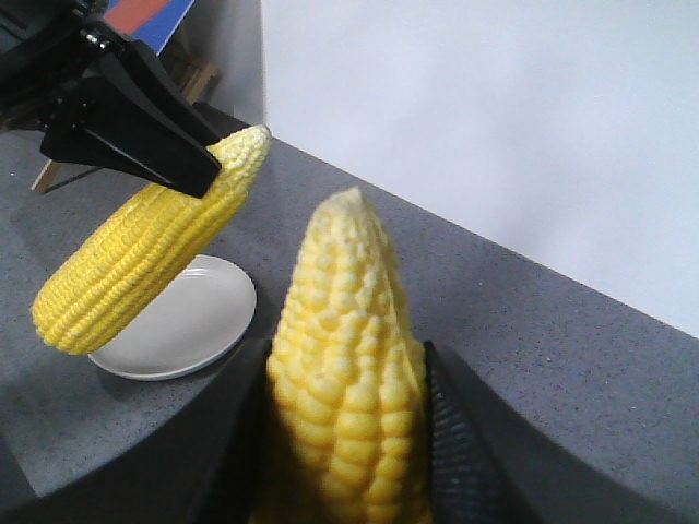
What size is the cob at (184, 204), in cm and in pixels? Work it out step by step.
True size ≈ 17.5 cm
Opposite edges: (46, 343), (263, 126)
Size in the image = √((263 - 46)² + (343 - 126)²) = 307 px
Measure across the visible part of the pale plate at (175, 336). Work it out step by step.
True size ≈ 19.4 cm
Opposite edges: (131, 378), (245, 273)
Size in the image = √((245 - 131)² + (378 - 273)²) = 155 px
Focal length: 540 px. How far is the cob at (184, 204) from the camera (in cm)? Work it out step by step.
Distance from the camera = focal length × true size / size in the image = 540 × 17.5 / 307 = 30.8 cm
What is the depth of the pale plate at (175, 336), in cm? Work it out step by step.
Distance from the camera = focal length × true size / size in the image = 540 × 19.4 / 155 = 67.6 cm
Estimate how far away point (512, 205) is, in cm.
75.2
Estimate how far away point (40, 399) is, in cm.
60.5
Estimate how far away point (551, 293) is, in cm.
72.3
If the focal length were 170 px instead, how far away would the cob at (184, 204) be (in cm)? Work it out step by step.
Distance from the camera = focal length × true size / size in the image = 170 × 17.5 / 307 = 9.7 cm
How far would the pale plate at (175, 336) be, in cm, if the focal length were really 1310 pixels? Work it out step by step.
Distance from the camera = focal length × true size / size in the image = 1310 × 19.4 / 155 = 164.0 cm
